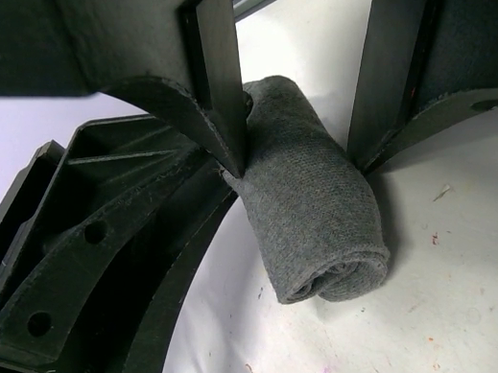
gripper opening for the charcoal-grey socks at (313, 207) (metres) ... 0.042
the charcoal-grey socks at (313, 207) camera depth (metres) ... 0.117
